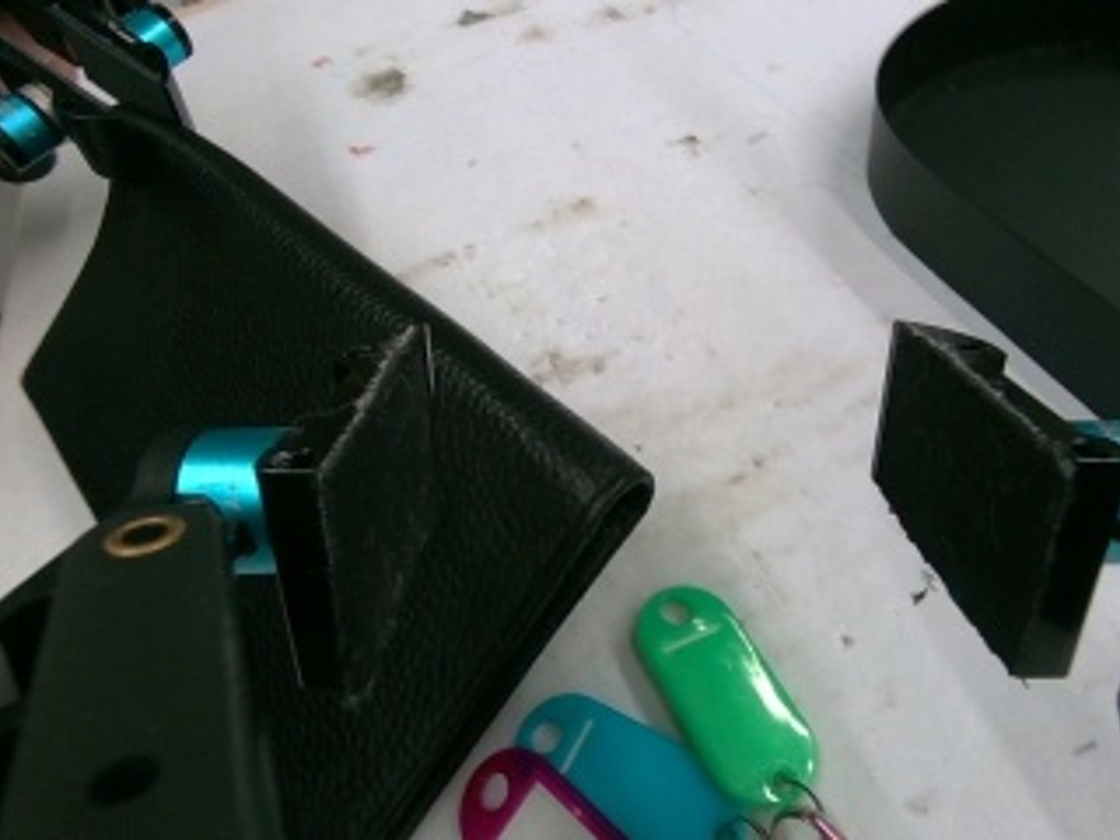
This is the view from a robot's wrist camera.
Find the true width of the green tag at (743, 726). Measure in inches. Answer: 0.9 inches.
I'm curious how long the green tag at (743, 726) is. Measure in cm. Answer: 4.6 centimeters.
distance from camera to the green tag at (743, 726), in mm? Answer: 145 millimeters.
